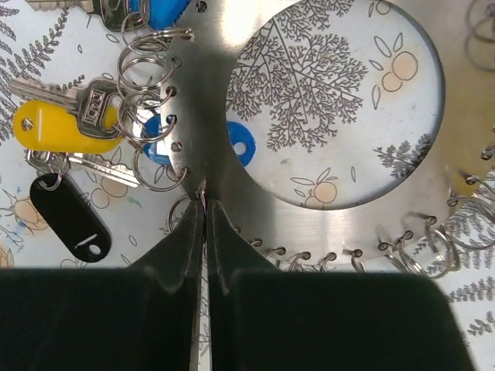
Sweeping sideways from the photo's centre, which direction gets you to the black tag located at (68, 214) before you hit the edge, right or left?
Answer:
left
Does the black tag located at (68, 214) fall inside the left half of the frame?
Answer:
yes
